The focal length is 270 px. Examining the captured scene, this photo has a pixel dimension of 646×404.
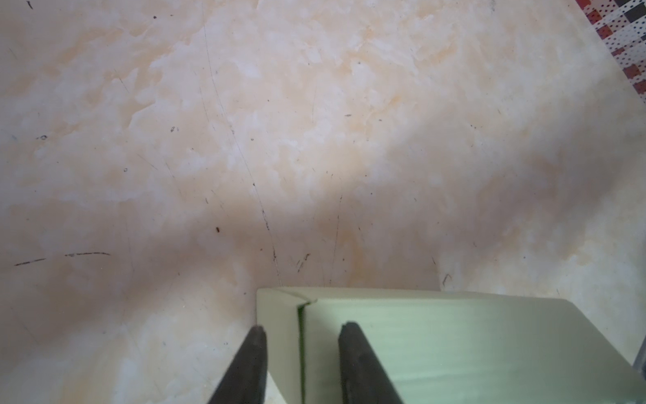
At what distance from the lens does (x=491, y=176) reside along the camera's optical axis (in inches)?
12.05

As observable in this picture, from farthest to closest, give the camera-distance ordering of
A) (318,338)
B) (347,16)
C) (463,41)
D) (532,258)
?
(463,41), (532,258), (347,16), (318,338)

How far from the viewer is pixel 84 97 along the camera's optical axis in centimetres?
17.6

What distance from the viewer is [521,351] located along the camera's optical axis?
12.8 centimetres

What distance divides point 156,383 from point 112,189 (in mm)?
117

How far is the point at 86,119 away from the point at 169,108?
0.174 feet

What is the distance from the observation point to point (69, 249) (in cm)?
16.0

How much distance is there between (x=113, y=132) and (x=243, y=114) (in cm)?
9.2

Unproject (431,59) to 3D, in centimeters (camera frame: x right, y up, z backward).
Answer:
(12.0, 14.9, -30.9)

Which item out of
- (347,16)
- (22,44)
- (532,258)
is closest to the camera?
(22,44)

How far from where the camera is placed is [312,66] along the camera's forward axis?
25.0 cm

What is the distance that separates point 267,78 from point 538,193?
31.7cm

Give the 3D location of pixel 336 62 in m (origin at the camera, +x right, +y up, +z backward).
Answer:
(0.012, 0.126, -0.261)

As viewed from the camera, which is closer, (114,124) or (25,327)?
(25,327)

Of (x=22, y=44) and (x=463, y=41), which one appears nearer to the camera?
(x=22, y=44)

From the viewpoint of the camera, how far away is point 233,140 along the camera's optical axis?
0.21m

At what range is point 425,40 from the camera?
0.31 meters

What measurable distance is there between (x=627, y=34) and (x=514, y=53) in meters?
0.30

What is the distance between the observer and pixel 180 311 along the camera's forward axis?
17.8 centimetres

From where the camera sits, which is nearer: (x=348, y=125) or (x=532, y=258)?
(x=348, y=125)

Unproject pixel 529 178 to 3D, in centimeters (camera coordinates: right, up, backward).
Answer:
(23.1, 2.6, -32.8)

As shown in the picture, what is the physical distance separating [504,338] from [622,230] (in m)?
0.38

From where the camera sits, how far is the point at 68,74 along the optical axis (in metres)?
0.17
